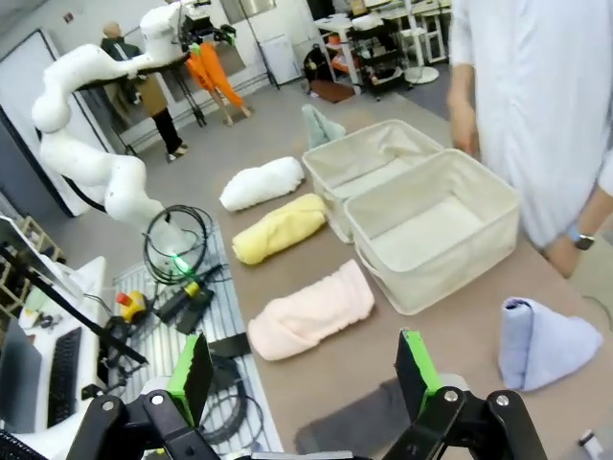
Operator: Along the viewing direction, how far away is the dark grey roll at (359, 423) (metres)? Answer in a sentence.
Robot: The distance from the camera to the dark grey roll at (359, 423) is 0.443 metres.
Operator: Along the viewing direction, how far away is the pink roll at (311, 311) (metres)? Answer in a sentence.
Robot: The distance from the camera to the pink roll at (311, 311) is 0.599 metres.
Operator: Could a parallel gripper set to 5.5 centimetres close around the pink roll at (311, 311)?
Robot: No.
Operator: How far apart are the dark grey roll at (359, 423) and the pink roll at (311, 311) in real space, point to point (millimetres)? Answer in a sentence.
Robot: The real-world distance between the dark grey roll at (359, 423) and the pink roll at (311, 311) is approximately 215 millimetres.
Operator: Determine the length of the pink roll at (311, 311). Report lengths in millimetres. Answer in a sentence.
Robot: Lengthwise, the pink roll at (311, 311) comes in at around 236 millimetres.
